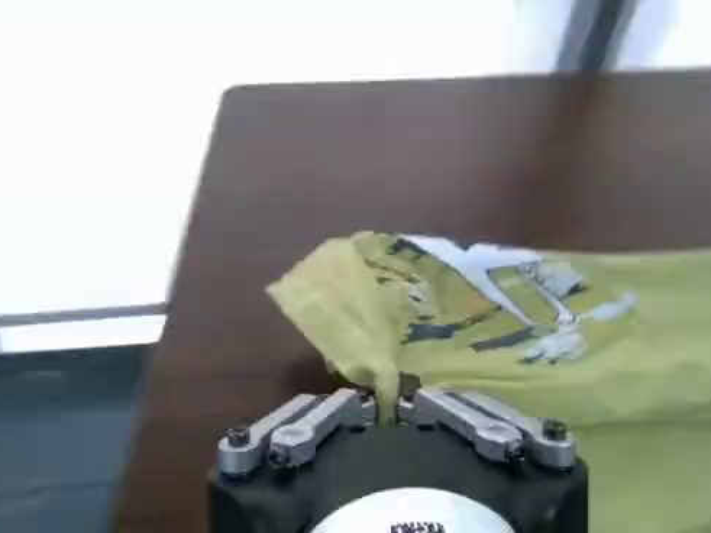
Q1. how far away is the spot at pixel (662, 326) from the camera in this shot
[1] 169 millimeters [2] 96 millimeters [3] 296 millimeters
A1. 3

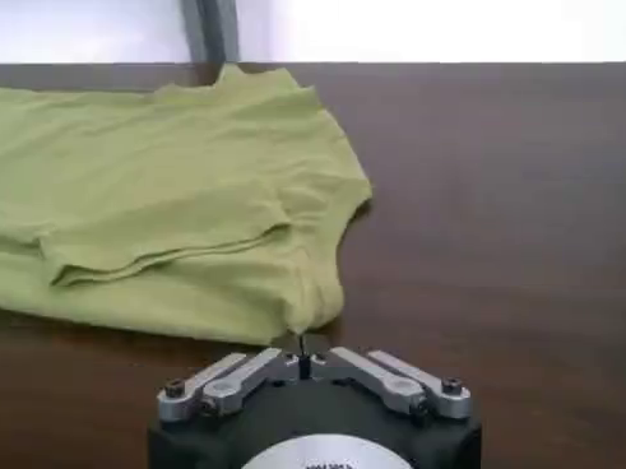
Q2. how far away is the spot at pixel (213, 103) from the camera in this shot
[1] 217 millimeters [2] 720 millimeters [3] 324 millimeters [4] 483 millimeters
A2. 4

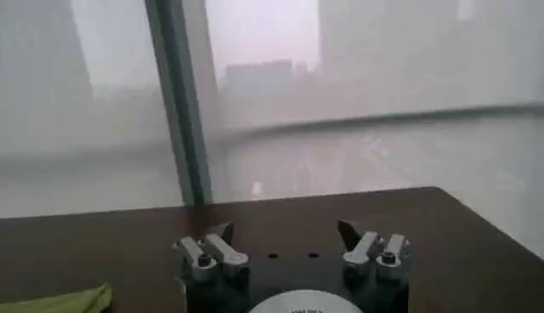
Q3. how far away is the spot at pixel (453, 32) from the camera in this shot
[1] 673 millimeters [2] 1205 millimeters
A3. 1

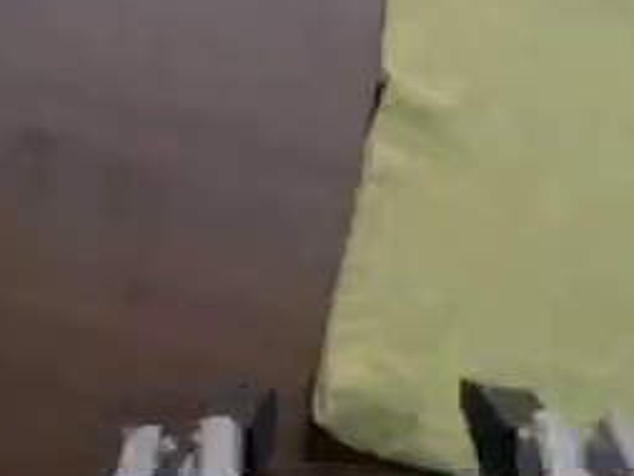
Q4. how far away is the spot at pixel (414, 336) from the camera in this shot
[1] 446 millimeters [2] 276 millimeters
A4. 2

